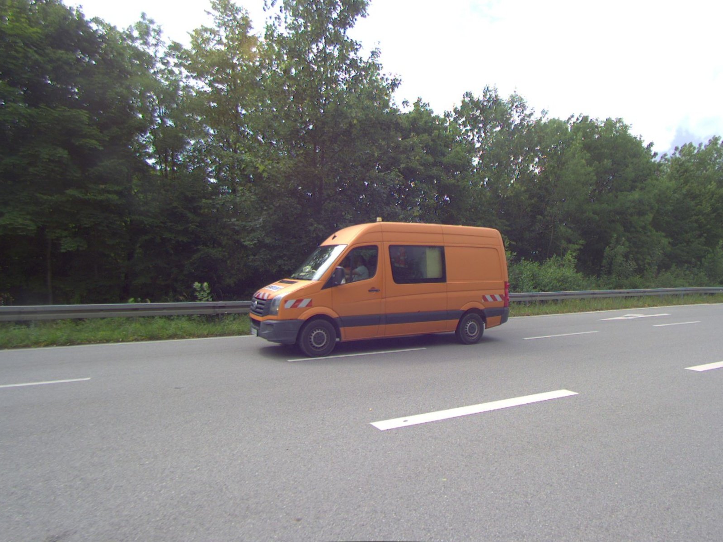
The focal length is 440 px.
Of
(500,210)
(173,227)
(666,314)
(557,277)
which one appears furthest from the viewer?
(500,210)

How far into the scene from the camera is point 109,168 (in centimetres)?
1549

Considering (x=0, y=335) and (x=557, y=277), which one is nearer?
(x=0, y=335)

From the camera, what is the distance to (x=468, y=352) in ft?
28.1

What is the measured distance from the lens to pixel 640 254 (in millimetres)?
31183

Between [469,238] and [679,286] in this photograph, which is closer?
[469,238]

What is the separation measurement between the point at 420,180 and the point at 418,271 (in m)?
13.1

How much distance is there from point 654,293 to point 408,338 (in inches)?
710

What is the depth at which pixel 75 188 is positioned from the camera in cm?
1489

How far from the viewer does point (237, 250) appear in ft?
63.9

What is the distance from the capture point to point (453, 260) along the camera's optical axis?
10146mm

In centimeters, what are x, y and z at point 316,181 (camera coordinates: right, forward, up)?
(-151, 1533, 295)

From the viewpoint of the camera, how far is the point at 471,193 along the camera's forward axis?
80.9ft

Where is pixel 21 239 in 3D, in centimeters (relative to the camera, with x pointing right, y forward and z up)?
(-1188, 1610, 105)

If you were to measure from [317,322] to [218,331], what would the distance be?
3.52m

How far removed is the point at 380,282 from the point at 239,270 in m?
12.1

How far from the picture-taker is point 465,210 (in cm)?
2311

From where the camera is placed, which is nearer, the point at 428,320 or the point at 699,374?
the point at 699,374

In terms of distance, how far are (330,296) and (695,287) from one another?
24.4 meters

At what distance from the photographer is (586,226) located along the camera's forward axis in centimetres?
3061

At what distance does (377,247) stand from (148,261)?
43.4 feet

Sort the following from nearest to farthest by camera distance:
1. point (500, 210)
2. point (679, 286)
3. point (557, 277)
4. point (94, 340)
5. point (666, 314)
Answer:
point (94, 340)
point (666, 314)
point (557, 277)
point (679, 286)
point (500, 210)

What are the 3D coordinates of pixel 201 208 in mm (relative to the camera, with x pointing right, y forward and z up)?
(-7468, 21190, 2816)
